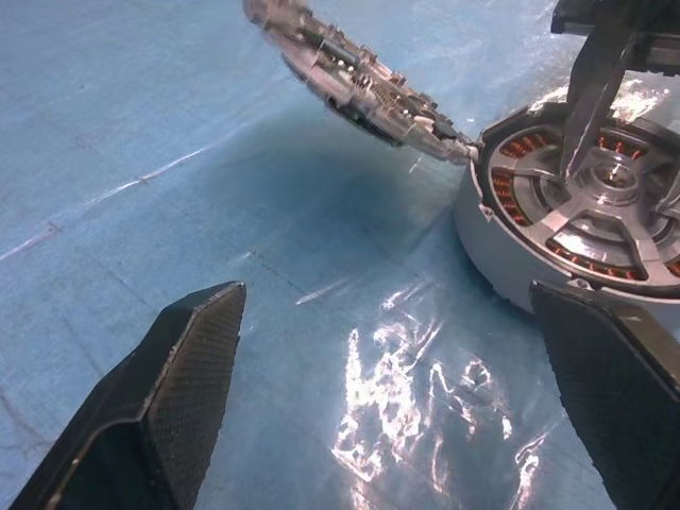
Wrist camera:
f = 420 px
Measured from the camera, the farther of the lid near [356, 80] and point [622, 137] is point [622, 137].
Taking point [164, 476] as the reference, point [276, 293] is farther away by 9 cm.
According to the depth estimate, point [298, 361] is 13 cm from the camera.
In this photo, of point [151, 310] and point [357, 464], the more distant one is point [151, 310].
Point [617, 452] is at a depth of 7 cm.
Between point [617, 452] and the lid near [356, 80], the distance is 11 cm.
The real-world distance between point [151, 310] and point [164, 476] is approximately 9 cm.
